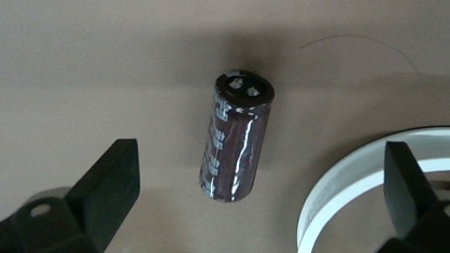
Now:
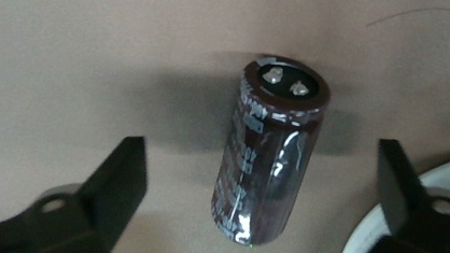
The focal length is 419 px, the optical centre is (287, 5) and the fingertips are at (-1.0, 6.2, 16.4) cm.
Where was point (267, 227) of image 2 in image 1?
[238, 188]
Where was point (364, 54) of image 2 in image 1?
[299, 66]
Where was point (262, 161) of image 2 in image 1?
[229, 140]
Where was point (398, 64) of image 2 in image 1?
[324, 72]
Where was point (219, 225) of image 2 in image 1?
[203, 188]
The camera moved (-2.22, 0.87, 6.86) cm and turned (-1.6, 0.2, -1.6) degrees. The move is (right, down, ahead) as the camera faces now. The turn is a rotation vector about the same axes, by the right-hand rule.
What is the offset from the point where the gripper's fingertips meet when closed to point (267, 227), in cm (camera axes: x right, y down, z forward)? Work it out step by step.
In image 1: (238, 188)
Lens distortion: small
Without the rotation = (238, 188) rotated by (1.6, -0.2, 1.6) degrees = (232, 173)
Shift in y = 173 - 227 = -54 px
Pixels from centre = 173 - 5 = 168 px
Depth = (focal length * move down - pixels from centre * move ahead) / shift = (419 * 0.87 - 168 * 6.86) / (-54) = (364.53 - 1152.48) / (-54) = -787.95 / (-54) = 14.6 cm
Right of the camera = (x - centre x) * depth / focal length = (267 - 287) * 14.6 / 419 = -0.7 cm
Down from the camera = (y - centre y) * depth / focal length = (227 - 5) * 14.6 / 419 = 7.7 cm
From the fingertips = (right, down, depth) - fingertips = (-0.7, 7.7, 14.6) - (-1.0, 6.2, 16.4) = (0.3, 1.5, -1.8) cm
Would the fingertips close on that exact spot? maybe
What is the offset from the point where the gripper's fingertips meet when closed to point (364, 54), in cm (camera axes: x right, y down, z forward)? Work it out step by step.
In image 1: (299, 66)
Lens distortion: small
Without the rotation = (299, 66) rotated by (1.6, -0.2, 1.6) degrees = (296, 54)
Shift in x = 296 - 364 = -68 px
Pixels from centre = 296 - 287 = 9 px
Depth = (focal length * move right - pixels from centre * move ahead) / shift = (419 * (-2.22) - 9 * 6.86) / (-68) = (-930.18 - 61.74) / (-68) = -991.92 / (-68) = 14.6 cm
Right of the camera = (x - centre x) * depth / focal length = (364 - 287) * 14.6 / 419 = 2.7 cm
Down from the camera = (y - centre y) * depth / focal length = (54 - 5) * 14.6 / 419 = 1.7 cm
From the fingertips = (right, down, depth) - fingertips = (2.7, 1.7, 14.6) - (-1.0, 6.2, 16.4) = (3.7, -4.5, -1.8) cm
Would the fingertips close on that exact spot? no
